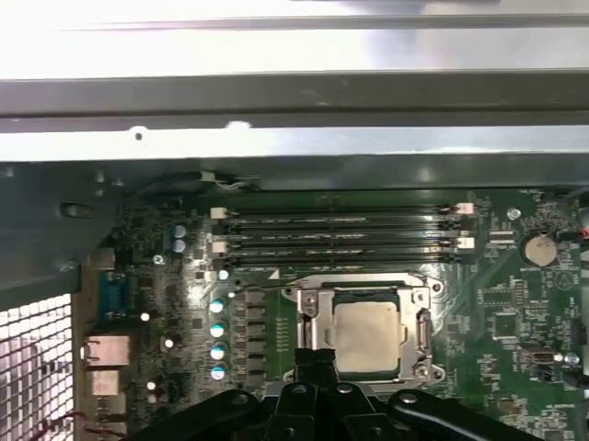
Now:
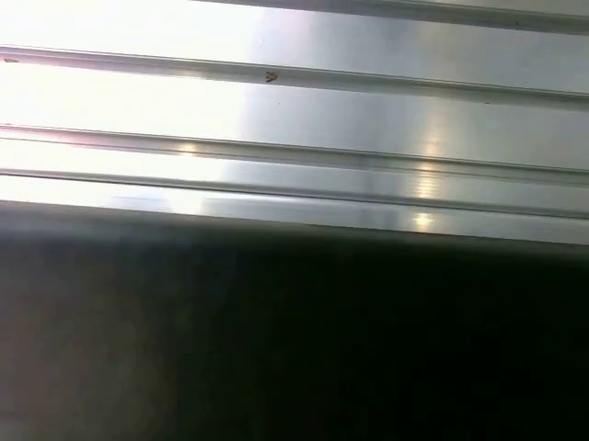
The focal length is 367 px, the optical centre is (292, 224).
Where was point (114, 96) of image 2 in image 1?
hidden
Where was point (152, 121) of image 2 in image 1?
hidden
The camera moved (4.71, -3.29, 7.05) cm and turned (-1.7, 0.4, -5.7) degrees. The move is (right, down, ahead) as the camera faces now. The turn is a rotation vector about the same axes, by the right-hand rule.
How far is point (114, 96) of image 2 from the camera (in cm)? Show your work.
Match in image 1: hidden, so can't triangulate
Depth by eye ≈ 18.6 cm
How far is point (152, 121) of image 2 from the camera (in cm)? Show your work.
Match in image 1: hidden, so can't triangulate
Depth by eye ≈ 18.7 cm
